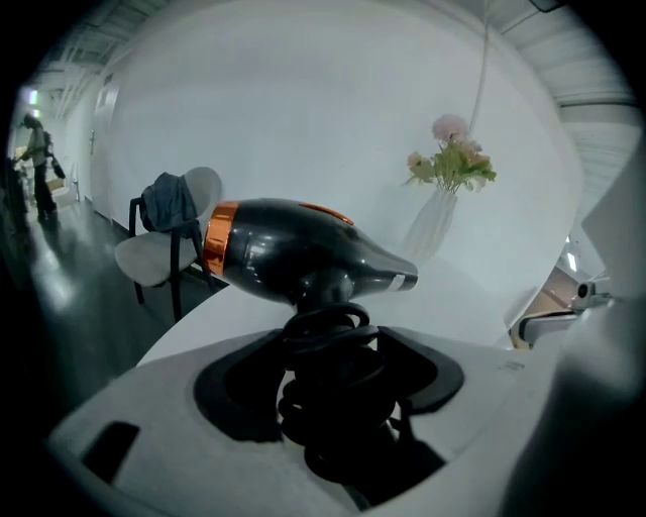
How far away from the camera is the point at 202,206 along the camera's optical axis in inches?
25.50

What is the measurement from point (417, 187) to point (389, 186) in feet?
0.466

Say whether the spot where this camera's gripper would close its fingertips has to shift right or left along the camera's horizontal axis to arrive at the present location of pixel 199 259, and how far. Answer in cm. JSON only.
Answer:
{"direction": "left", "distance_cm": 57.1}

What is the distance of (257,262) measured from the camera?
9.8 centimetres

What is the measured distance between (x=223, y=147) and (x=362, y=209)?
764 mm

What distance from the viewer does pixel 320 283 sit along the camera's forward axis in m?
0.105

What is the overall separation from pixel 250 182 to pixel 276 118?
320 mm

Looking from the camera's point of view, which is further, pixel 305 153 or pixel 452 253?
pixel 452 253

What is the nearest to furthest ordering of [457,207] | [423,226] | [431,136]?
[423,226] → [431,136] → [457,207]

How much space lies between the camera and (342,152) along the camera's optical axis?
581 millimetres

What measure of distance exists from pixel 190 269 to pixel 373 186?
1.346 m

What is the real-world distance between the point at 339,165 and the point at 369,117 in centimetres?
25.4

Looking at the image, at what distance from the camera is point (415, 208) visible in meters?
0.660

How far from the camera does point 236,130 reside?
1.786 feet

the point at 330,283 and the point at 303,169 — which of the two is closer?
the point at 330,283

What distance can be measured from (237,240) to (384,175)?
702 mm

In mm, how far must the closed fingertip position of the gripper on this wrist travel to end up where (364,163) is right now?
689

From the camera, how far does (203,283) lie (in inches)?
37.35

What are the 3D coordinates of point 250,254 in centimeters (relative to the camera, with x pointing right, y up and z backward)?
(-5.1, 0.1, -9.7)

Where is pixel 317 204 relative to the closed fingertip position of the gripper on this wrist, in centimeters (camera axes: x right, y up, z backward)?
(-4.6, 29.9, -58.0)

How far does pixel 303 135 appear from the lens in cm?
55.7

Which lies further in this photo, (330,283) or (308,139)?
(308,139)

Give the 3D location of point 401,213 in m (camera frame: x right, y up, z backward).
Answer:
(0.365, 0.210, -0.678)

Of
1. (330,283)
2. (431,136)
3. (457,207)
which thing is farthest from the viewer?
(457,207)

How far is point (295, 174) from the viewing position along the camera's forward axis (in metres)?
0.636

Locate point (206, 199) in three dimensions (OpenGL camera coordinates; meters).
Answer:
(-0.599, 0.289, -0.626)
